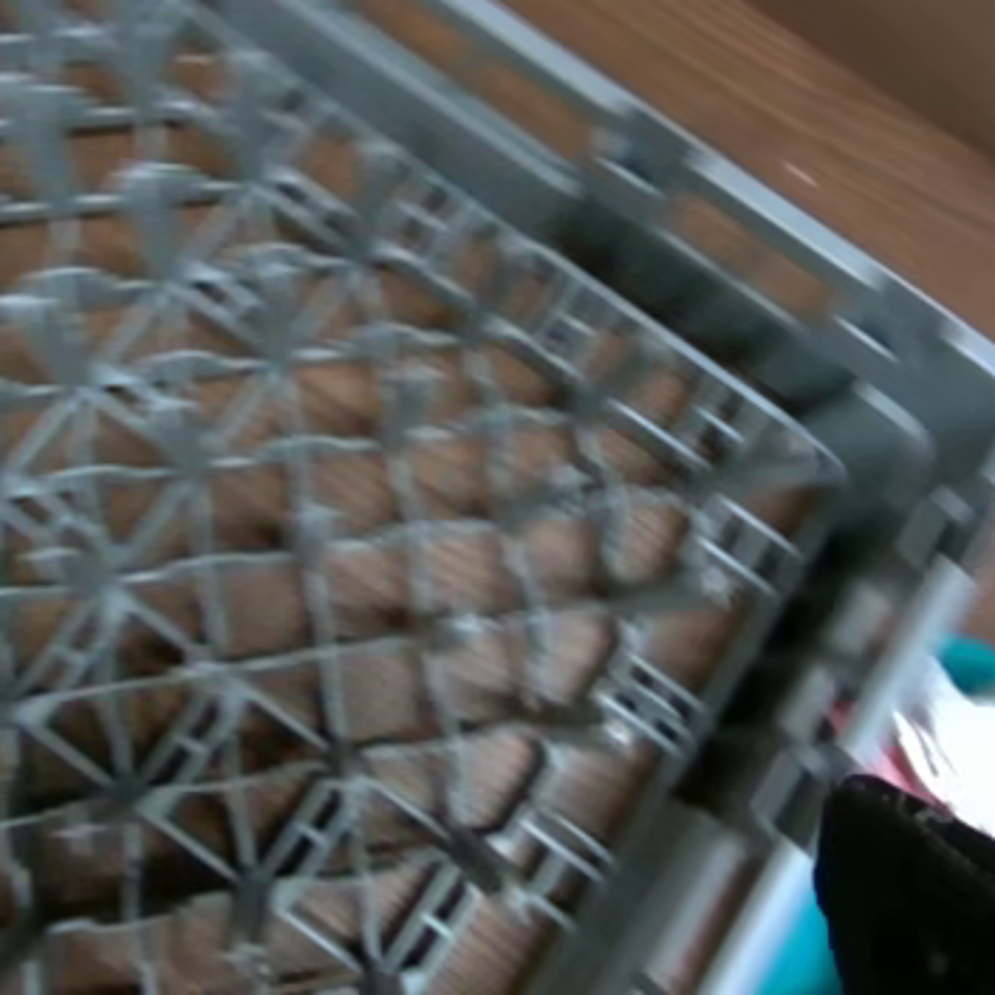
How much approach distance remains between the fingertips and the square grey lattice dish rack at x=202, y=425 in inches? A rough figure will do. -> about 10 inches
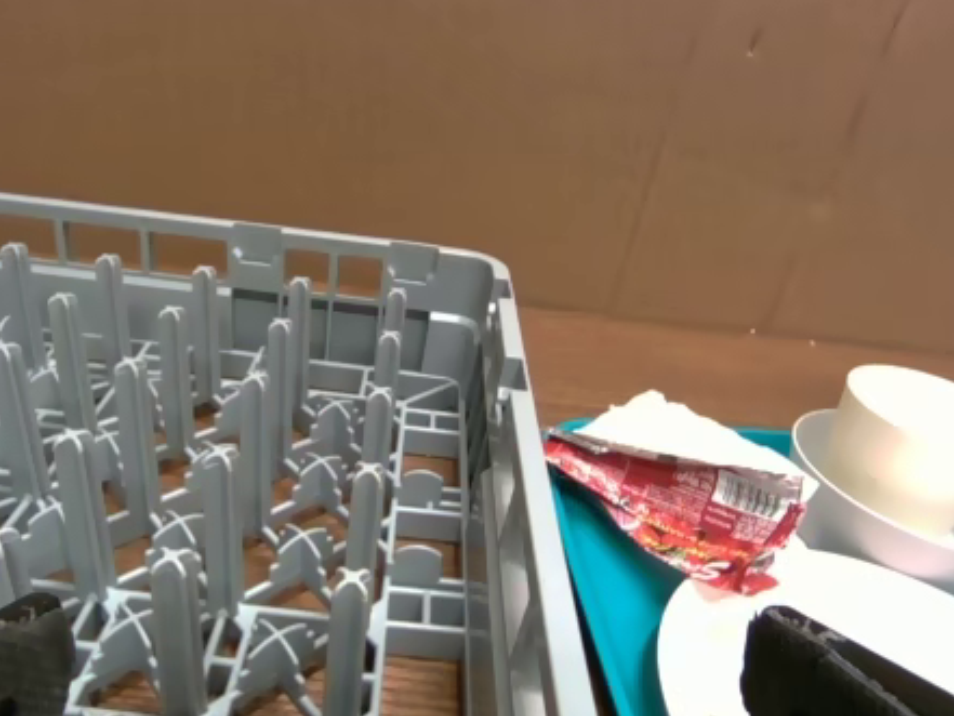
How much approach distance remains between the fingertips and the small white cup in inches? A rough figure will do. -> about 8 inches
